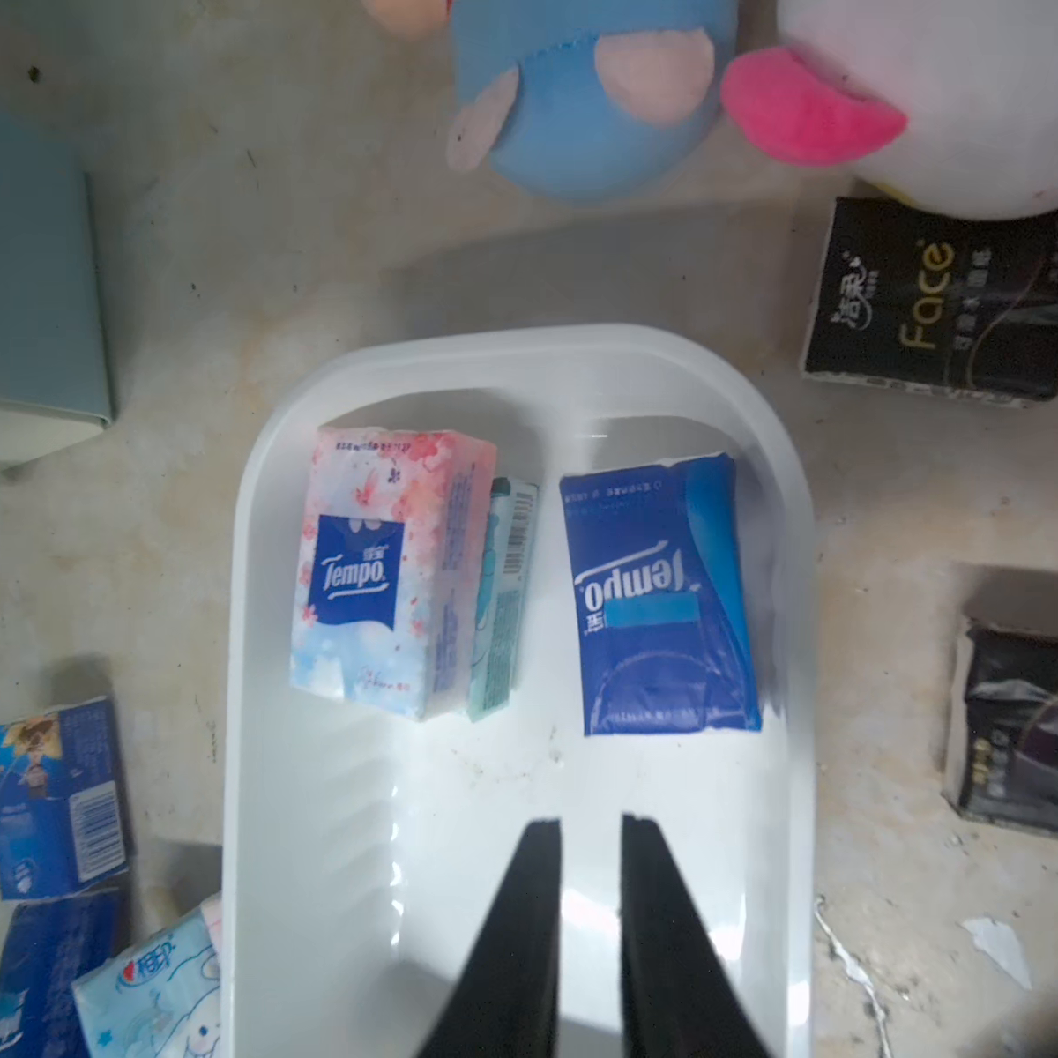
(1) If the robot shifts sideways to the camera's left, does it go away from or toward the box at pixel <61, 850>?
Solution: Toward
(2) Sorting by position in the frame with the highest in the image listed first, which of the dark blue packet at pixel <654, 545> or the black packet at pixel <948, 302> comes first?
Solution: The black packet
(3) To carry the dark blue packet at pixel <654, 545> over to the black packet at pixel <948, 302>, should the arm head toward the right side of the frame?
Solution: Yes
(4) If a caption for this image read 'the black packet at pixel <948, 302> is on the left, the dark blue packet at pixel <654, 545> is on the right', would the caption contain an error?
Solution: Yes
